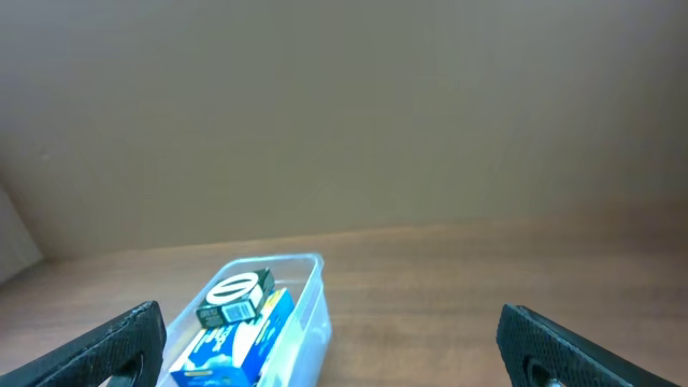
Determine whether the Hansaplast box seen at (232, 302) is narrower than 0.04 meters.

nope

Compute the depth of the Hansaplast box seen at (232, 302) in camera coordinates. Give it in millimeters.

It's roughly 344 millimeters from the lens.

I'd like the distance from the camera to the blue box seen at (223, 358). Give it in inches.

12.2 inches from the camera.

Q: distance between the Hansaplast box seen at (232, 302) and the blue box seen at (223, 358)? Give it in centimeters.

My estimate is 5.2 centimeters.

